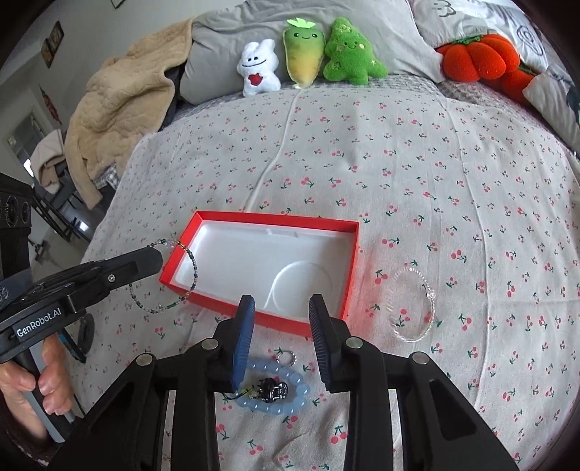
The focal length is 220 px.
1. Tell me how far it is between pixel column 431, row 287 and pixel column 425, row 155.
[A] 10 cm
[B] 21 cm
B
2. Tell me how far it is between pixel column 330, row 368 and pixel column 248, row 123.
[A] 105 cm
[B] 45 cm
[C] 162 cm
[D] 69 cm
B
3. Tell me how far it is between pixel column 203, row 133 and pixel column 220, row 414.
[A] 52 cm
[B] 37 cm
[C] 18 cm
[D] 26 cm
A
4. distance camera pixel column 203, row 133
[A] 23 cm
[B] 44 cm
B
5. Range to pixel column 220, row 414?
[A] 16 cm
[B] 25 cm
A
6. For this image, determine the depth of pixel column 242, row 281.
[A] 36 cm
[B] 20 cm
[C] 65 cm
B
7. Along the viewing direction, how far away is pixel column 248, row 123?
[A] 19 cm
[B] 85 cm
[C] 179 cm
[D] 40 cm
D
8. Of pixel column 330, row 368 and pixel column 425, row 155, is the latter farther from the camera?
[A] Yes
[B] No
A
